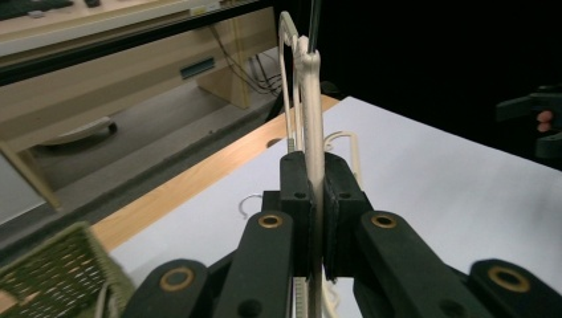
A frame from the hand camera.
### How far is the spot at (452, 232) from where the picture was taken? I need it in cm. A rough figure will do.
Roughly 42 cm.

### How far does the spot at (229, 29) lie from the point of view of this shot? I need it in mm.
It's about 1584 mm away.

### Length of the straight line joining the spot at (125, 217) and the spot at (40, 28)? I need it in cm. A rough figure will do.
Close to 102 cm.

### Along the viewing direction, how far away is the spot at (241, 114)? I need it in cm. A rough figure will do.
187 cm, roughly.

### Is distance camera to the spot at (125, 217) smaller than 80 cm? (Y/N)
Y

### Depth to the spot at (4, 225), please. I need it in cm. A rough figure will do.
122 cm, roughly.

